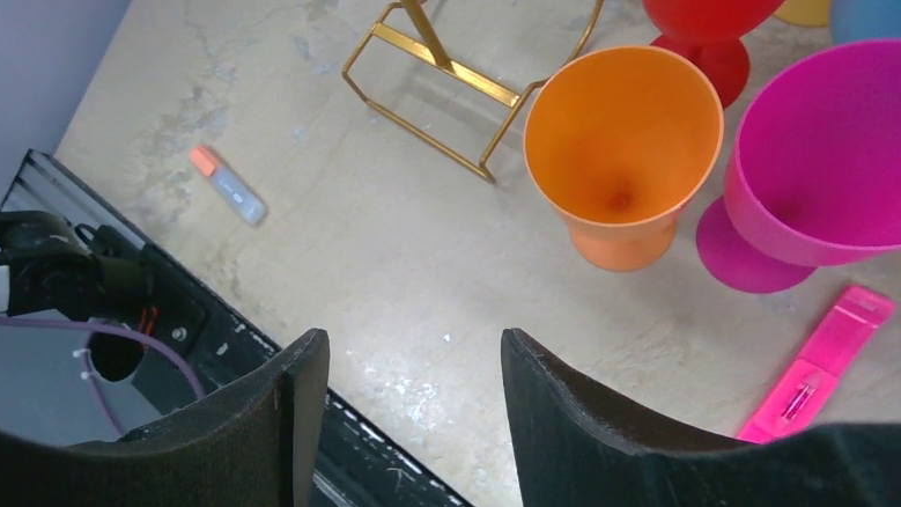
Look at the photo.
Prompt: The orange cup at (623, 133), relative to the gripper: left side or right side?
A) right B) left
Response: A)

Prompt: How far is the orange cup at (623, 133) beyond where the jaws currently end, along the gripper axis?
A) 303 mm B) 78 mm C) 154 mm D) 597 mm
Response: C)

